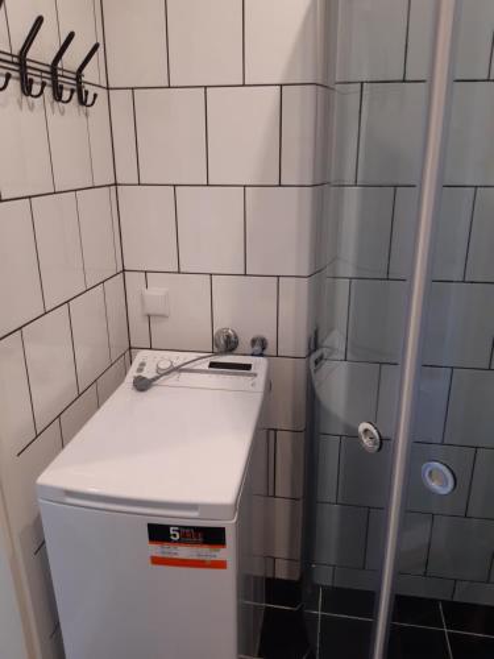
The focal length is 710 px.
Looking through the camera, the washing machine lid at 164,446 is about 1.6 meters away.
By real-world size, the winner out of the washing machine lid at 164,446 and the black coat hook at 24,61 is the washing machine lid.
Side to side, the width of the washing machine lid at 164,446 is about 0.4 meters.
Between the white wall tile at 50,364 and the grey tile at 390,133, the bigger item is the white wall tile.
